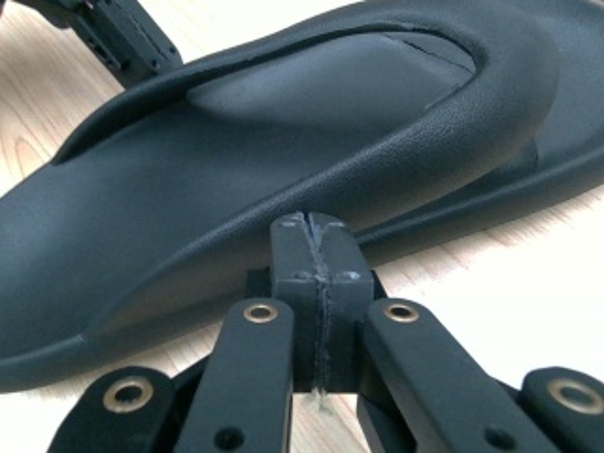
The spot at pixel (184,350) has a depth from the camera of 141 millimetres.
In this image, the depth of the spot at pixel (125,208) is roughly 161 millimetres.
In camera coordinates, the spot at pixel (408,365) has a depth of 61 millimetres.
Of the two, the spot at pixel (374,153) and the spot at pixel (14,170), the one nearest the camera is the spot at pixel (374,153).
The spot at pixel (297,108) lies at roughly 167 millimetres from the camera.
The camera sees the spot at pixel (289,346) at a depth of 65 millimetres.
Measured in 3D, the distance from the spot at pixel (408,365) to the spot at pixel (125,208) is 136 millimetres.
